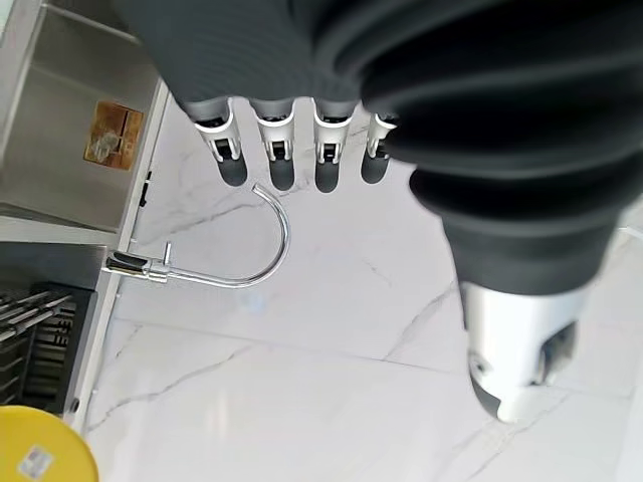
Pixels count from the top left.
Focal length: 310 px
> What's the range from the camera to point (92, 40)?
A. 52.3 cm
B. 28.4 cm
A
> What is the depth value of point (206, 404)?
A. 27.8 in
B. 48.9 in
A
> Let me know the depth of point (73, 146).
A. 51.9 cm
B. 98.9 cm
A
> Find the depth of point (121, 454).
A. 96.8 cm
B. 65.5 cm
B
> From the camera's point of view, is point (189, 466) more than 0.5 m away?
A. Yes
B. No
A
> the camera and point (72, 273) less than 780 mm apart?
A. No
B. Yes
B
